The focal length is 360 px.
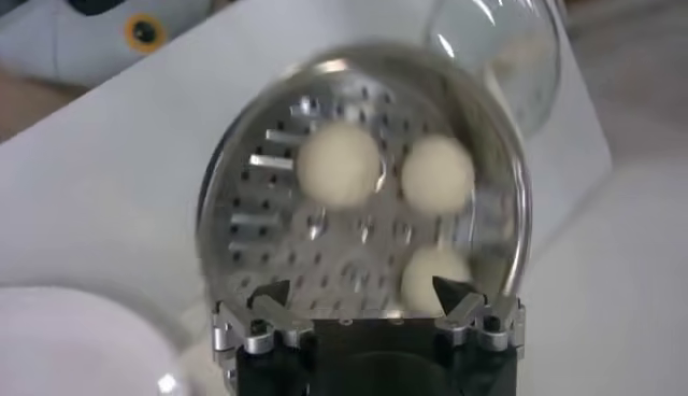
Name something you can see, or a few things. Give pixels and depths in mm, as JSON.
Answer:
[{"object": "tray", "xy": [324, 232], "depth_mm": 335}]

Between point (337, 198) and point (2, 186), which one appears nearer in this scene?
point (337, 198)

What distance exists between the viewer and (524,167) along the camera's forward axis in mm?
329

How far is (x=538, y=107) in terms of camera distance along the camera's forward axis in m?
0.623

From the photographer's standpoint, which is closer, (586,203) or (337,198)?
(337,198)

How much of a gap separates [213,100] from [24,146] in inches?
7.64

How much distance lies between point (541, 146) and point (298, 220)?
517mm

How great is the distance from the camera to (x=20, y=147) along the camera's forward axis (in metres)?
0.359

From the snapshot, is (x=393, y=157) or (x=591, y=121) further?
(x=591, y=121)

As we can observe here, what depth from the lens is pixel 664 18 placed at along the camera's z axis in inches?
41.60

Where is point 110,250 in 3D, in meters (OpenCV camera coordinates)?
(-0.267, 0.051, 0.396)

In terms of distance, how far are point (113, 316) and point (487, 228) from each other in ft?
1.363

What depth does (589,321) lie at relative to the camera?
514mm

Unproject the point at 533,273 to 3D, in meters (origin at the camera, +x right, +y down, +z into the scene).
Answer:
(0.339, 0.125, 0.638)

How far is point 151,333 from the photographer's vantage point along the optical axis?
1.291 feet

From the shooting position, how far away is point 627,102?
34.86 inches

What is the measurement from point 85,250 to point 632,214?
0.826 meters

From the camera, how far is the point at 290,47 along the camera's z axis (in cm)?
45.4
